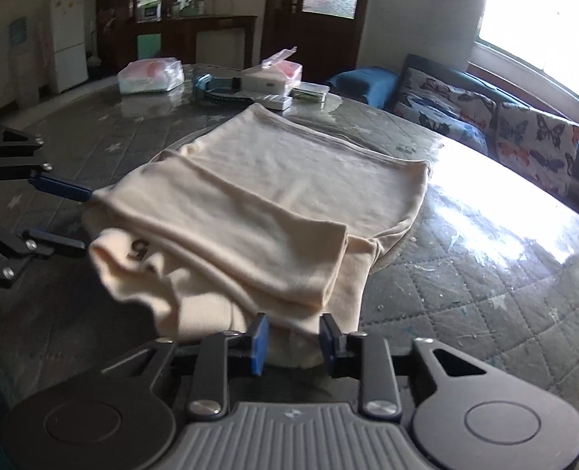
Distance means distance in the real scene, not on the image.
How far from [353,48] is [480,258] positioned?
7.160 ft

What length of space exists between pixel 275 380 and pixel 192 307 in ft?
0.215

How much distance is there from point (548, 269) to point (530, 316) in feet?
0.361

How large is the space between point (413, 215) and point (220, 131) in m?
0.270

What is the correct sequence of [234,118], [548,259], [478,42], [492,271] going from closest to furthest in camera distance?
1. [492,271]
2. [548,259]
3. [234,118]
4. [478,42]

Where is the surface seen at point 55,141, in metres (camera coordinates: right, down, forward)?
(-0.390, -0.161, 0.369)

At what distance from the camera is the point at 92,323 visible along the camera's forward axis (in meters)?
0.170

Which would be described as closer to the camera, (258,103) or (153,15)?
(258,103)

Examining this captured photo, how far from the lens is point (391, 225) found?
0.282 metres

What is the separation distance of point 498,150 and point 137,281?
6.339 ft

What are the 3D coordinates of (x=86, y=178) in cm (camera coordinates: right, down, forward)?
(-24.1, -7.0, 29.3)

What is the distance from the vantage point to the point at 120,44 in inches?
121.57

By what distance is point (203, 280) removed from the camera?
19.1 cm

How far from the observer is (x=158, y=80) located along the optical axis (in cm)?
51.5

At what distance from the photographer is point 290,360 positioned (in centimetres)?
16.8

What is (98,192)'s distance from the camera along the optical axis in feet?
0.749

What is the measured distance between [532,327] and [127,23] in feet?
16.029

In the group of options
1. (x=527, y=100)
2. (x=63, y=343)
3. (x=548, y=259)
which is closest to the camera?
(x=63, y=343)

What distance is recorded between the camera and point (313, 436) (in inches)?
1.76

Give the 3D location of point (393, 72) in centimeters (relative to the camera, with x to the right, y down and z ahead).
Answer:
(68.7, -109.0, 170.1)

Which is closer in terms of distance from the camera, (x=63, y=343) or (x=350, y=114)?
(x=63, y=343)

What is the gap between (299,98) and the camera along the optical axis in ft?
1.786

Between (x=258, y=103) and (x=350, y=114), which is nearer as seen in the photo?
(x=258, y=103)
